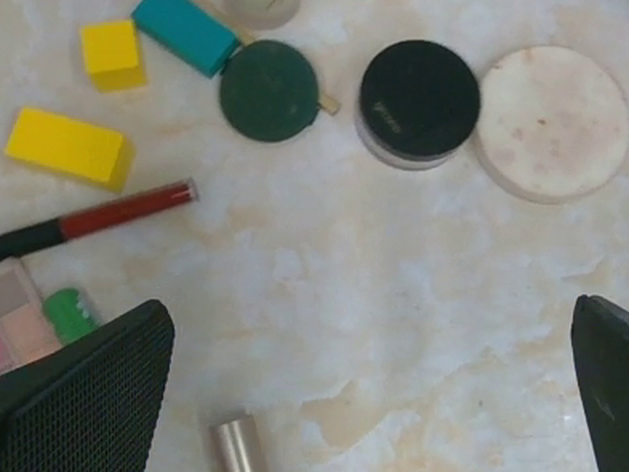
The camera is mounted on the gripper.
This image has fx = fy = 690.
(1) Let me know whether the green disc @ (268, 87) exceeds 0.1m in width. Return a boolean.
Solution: False
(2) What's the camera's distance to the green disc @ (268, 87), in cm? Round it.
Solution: 36
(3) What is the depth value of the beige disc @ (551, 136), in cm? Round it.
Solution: 37
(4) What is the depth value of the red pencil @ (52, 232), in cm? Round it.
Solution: 33
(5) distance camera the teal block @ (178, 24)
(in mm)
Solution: 353
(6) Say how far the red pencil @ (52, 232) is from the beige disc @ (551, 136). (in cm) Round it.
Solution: 25
